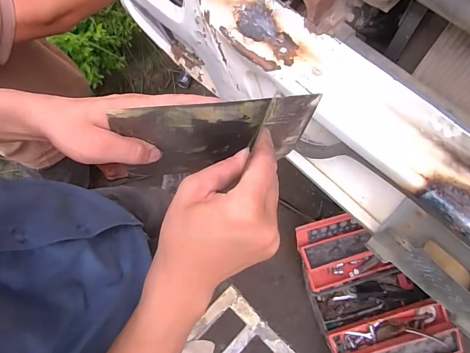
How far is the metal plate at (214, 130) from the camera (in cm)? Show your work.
Edge pixels: (107, 122), (317, 105)
True size ≈ 20.8 cm
Size in the image = √((317 - 107)² + (122 - 105)²) = 211 px
Focal length ≈ 350 px
Distance = focal length · true size / size in the image = 350 · 20.8 / 211 = 34.5 cm
